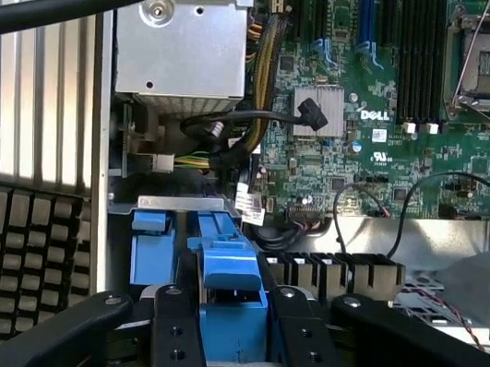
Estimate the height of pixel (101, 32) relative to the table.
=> It's 6.7 inches up.
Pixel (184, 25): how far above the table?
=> It's 6.6 inches up.
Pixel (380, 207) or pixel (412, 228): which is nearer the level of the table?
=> It's pixel (412, 228).
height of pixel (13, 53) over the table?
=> It's 0.0 inches up.
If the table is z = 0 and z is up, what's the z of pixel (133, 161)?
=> It's 5.5 inches up.
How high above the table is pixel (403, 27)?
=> It's 0.7 inches up.
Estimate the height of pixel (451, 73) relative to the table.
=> Its height is 0.6 inches.
